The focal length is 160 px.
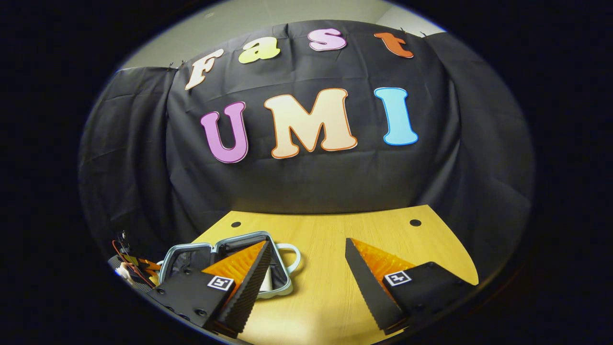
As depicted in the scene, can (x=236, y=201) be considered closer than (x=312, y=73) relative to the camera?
No

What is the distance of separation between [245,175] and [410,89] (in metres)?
0.964

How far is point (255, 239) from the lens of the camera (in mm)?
524

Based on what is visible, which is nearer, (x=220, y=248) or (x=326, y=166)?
(x=220, y=248)

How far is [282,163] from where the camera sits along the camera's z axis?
0.685m

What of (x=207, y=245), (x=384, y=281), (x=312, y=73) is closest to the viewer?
(x=384, y=281)

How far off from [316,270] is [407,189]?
0.583 meters

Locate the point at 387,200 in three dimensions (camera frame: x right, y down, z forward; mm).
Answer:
(393, 127, 664)

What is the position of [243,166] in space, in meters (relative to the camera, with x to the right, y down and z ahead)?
(-0.315, -0.060, 0.717)

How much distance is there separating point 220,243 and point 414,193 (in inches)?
36.11

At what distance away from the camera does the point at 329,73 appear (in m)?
0.544

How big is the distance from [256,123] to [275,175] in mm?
296

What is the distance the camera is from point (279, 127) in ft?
2.090

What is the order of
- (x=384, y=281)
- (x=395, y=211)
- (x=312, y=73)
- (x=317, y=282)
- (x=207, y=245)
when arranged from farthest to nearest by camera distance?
(x=395, y=211) > (x=312, y=73) > (x=207, y=245) > (x=317, y=282) > (x=384, y=281)

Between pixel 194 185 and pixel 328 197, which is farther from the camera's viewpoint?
pixel 194 185

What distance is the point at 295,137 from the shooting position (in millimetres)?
643

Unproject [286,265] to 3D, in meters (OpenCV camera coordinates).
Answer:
(-0.070, 0.347, 0.442)

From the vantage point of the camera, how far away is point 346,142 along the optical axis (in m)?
0.616

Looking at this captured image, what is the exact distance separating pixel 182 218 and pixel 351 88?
4.912ft

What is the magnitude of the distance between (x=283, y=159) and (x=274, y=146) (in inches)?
3.11

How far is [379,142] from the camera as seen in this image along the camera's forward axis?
59.2cm

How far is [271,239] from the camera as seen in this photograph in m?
0.522

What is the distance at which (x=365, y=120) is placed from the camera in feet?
1.899
